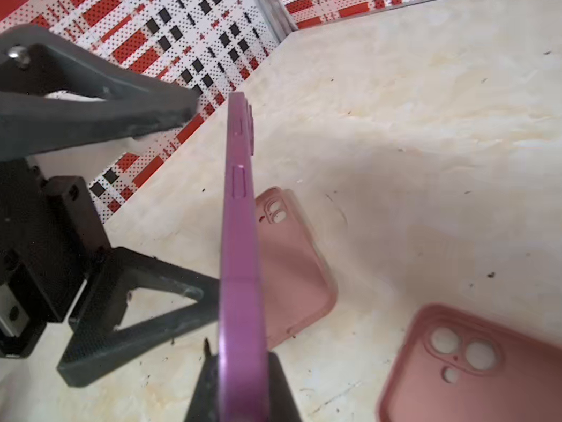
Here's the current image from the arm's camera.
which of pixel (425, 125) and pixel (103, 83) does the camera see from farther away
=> Pixel (425, 125).
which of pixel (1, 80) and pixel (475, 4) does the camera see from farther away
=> Pixel (475, 4).
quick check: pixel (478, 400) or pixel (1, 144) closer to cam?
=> Pixel (1, 144).
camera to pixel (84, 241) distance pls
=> Around 0.174 m.
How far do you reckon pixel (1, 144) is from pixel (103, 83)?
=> Around 0.039 m.
